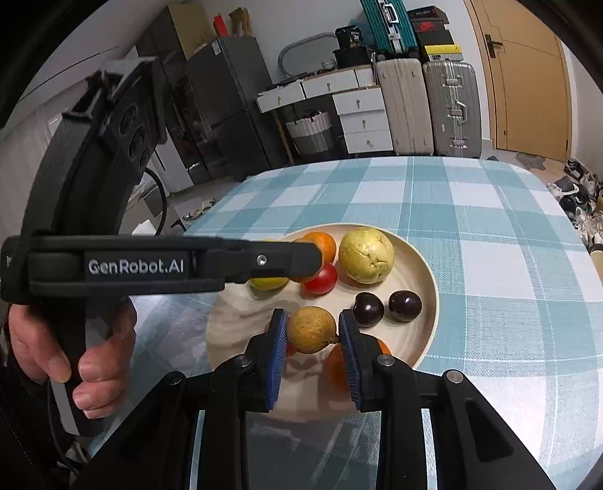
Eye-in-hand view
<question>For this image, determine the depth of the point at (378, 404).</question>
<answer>about 65 mm</answer>
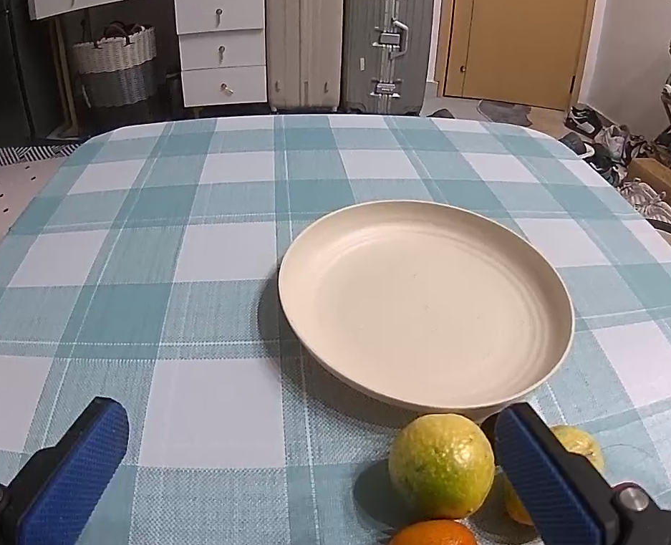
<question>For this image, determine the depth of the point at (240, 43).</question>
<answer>about 1491 mm</answer>
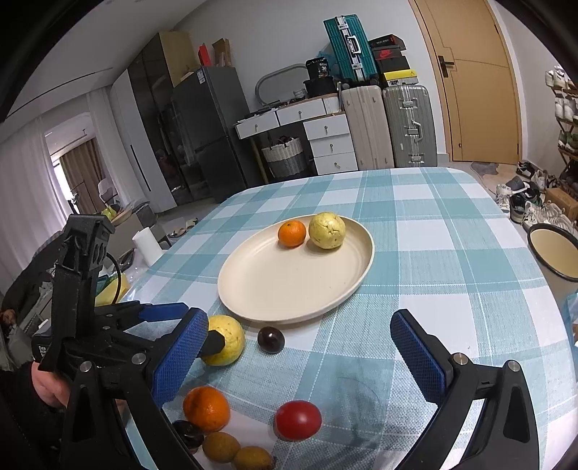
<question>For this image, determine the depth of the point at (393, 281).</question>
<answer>about 218 mm</answer>
